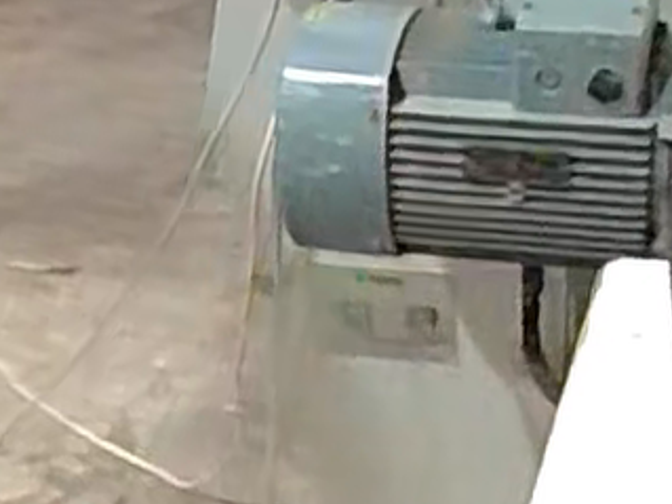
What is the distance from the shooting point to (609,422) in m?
0.891

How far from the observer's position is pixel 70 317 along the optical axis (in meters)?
2.689

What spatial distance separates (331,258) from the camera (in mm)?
1562

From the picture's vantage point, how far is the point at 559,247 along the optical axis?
116.3 centimetres

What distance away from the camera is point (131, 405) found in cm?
232.3

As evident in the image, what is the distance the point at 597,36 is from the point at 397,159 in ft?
0.641

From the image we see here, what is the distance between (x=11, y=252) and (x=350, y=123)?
1836 millimetres

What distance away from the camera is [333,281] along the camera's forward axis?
1.584 m

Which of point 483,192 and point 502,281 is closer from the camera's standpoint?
point 483,192

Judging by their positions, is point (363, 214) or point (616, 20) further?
point (363, 214)

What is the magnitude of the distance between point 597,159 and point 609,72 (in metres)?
0.072

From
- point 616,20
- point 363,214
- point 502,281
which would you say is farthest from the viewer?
point 502,281

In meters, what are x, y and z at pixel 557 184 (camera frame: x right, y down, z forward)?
(0.169, -0.051, 1.134)

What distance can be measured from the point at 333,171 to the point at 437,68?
114mm

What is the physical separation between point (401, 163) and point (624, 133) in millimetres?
185

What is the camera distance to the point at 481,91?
112.5 centimetres

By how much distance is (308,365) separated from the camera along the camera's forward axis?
167.6cm

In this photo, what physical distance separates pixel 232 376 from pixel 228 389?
2.0 centimetres

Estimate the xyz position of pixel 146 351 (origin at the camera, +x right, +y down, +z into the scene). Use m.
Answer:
(-0.302, 0.159, 2.408)

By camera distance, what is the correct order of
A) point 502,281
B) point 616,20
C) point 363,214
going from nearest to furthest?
point 616,20 < point 363,214 < point 502,281

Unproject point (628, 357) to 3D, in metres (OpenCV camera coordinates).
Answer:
(0.183, 0.066, 0.926)

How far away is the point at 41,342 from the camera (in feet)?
8.789
